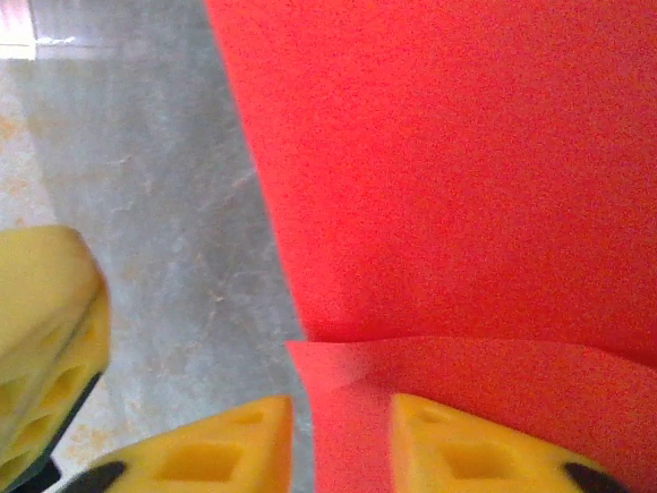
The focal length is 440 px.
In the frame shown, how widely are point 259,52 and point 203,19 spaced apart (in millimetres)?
30

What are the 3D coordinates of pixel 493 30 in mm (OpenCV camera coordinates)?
(22, -29, 59)

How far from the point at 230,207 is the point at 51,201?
1.523 feet

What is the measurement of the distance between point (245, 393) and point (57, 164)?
1.125 ft

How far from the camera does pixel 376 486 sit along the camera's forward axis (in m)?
0.11

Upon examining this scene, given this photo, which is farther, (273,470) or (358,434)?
(358,434)

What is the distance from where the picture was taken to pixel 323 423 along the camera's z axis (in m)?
0.12

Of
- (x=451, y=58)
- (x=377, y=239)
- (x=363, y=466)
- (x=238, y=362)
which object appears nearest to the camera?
(x=451, y=58)

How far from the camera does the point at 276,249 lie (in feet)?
0.40

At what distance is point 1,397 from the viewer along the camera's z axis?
85mm

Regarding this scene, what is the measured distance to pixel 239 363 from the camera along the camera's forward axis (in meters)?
0.17

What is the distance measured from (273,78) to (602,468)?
0.319 feet

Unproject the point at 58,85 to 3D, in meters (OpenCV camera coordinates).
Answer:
(-0.186, -0.111, 0.309)

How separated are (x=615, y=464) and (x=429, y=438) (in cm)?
2.6

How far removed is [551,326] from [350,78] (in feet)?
0.18

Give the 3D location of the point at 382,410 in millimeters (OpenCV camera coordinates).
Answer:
(12, 36, 97)

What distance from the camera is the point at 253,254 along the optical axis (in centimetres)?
13.5

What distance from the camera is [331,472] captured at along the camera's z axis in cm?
12.3

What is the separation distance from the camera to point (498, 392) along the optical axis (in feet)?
0.24

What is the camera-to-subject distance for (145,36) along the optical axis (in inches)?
6.27

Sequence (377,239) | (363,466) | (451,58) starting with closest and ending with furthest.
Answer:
(451,58) → (377,239) → (363,466)

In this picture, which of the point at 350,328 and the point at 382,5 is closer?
the point at 382,5

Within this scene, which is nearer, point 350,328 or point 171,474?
point 171,474
